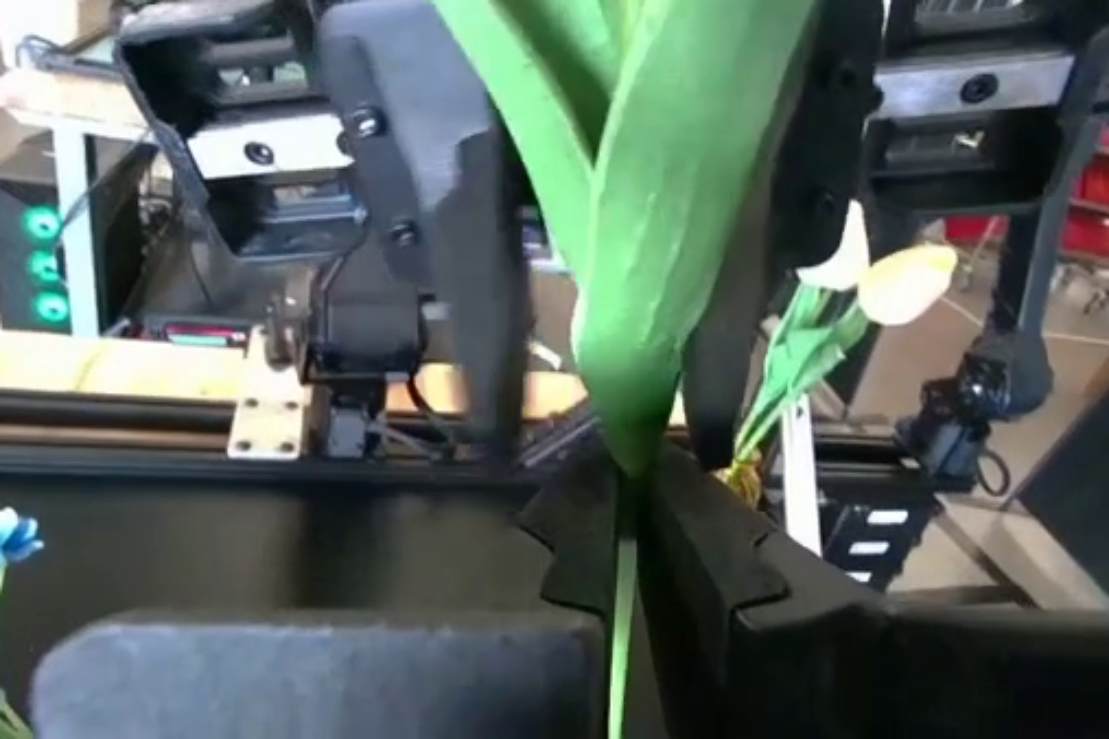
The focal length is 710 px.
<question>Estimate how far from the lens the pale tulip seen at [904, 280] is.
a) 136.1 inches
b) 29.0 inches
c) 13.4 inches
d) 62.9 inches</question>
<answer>c</answer>
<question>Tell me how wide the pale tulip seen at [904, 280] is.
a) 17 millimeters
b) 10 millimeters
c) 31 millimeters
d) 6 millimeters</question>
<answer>c</answer>
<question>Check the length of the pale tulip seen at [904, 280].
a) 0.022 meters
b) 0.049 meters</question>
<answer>b</answer>
